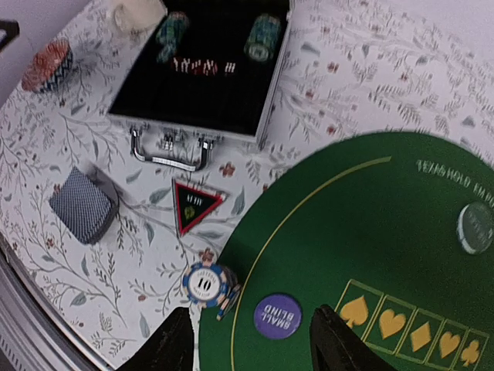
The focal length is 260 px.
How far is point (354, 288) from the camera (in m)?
0.246
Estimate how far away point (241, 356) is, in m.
0.234
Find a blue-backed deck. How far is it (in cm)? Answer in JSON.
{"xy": [83, 205], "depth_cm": 27.7}
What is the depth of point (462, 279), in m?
0.229
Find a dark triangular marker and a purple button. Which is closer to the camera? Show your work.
Dark triangular marker: pixel (194, 205), depth ≈ 29.2 cm
Purple button: pixel (278, 315), depth ≈ 24.2 cm
Compare the depths: 24.2 < 29.2
Closer: purple button
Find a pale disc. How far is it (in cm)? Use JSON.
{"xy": [474, 226], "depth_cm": 24.4}
